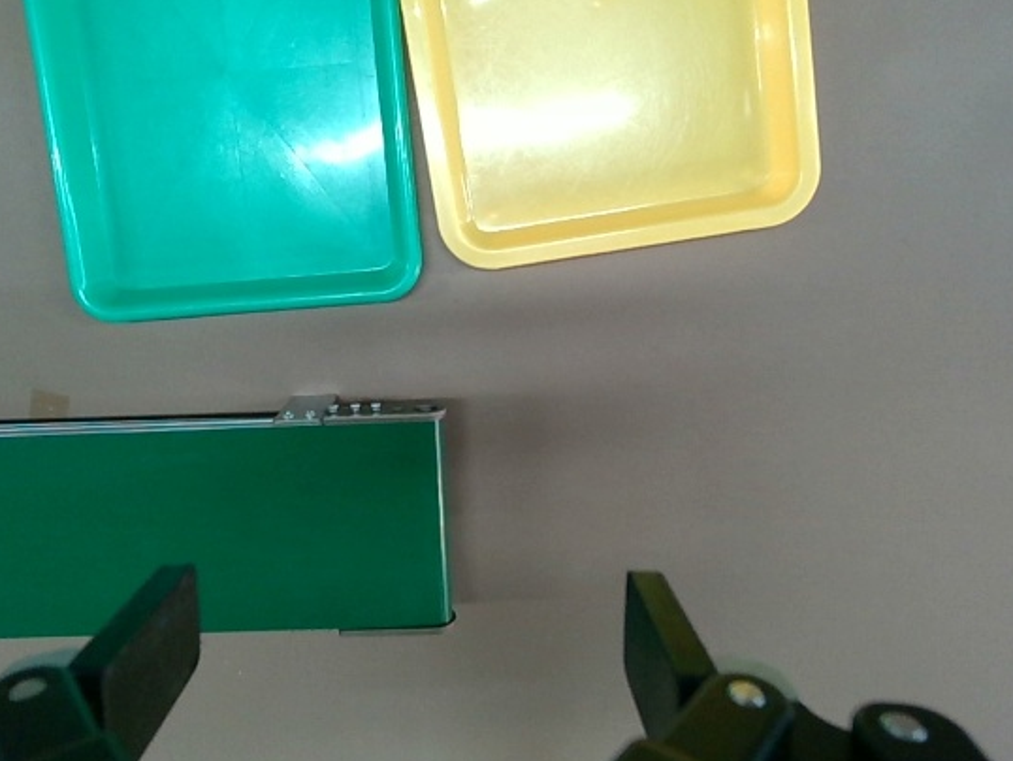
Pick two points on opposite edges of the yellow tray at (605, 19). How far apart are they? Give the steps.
Physical size ~ 26.4 cm
Opposite edges: (413, 70), (809, 40)
Size in pixels = sqrt((809 - 413)**2 + (70 - 40)**2) = 397 px
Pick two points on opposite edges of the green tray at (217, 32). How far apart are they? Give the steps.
Physical size ~ 25.0 cm
Opposite edges: (42, 98), (402, 66)
Size in pixels = sqrt((402 - 42)**2 + (98 - 66)**2) = 361 px
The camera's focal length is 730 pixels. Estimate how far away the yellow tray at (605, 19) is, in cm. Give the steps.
Depth = focal length * physical size / size in pixels = 730 * 26.4 / 397 = 48.5 cm
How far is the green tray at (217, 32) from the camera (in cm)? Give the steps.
Depth = focal length * physical size / size in pixels = 730 * 25.0 / 361 = 50.6 cm
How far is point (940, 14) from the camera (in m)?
0.505
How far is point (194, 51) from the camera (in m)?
0.515
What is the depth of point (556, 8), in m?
0.506
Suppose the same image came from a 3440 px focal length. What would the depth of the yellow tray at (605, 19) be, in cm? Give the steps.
Depth = focal length * physical size / size in pixels = 3440 * 26.4 / 397 = 228.8 cm
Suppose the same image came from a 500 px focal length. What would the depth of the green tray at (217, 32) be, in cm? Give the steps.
Depth = focal length * physical size / size in pixels = 500 * 25.0 / 361 = 34.6 cm
